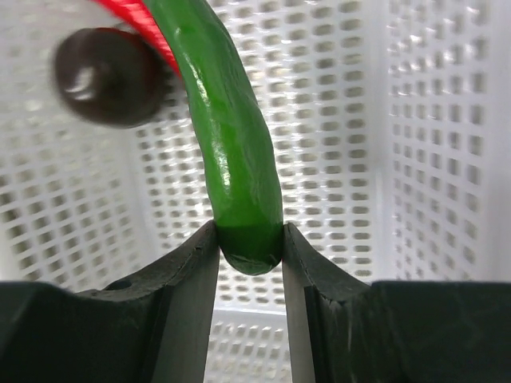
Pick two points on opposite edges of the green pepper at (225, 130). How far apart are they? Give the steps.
Actual span ≈ 2.8 cm
Edges: (197, 139), (264, 119)
Span in the image = √((264 − 197)² + (139 − 119)²) = 70 px
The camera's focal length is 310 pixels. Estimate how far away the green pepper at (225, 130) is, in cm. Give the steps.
Depth = focal length × actual span ÷ span in the image = 310 × 2.8 ÷ 70 = 12.4 cm
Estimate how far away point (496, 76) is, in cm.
9.5
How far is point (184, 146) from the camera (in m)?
0.235
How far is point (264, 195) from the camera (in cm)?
12.9
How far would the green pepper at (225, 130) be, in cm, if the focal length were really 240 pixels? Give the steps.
Depth = focal length × actual span ÷ span in the image = 240 × 2.8 ÷ 70 = 9.6 cm
